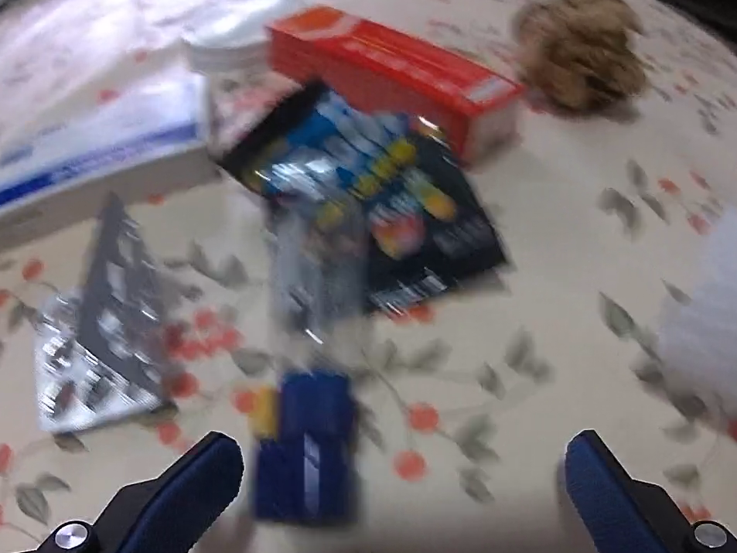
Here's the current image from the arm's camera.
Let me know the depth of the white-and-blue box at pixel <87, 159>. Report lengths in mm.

173 millimeters

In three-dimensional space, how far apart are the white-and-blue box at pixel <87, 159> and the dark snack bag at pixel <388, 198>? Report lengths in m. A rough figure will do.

0.14 meters

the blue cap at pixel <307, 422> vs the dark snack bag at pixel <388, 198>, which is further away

the dark snack bag

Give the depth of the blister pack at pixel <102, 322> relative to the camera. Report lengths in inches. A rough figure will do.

4 inches

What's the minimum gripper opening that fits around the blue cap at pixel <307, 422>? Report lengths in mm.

26 millimeters

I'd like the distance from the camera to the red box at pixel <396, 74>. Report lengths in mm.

188 millimeters

